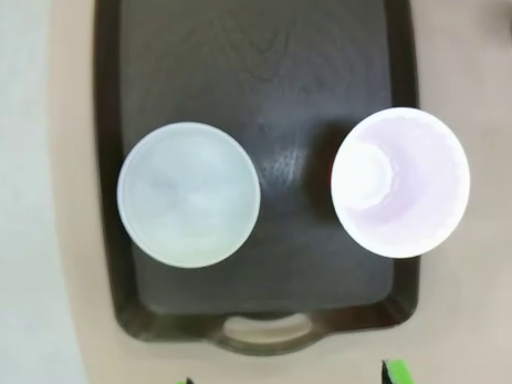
[request] For a 2 inches opening, is the white bowl @ 188,194 narrow enough?
(A) No
(B) Yes
[reply] (A)
[request] I want to know how far the tray @ 279,51 is from the camera.
(A) 13.2 inches
(B) 28.8 inches
[reply] (A)
[request] How far does the camera sit from the white bowl @ 188,194?
(A) 7.4 inches
(B) 49.4 inches
(C) 13.9 inches
(D) 26.2 inches
[reply] (C)
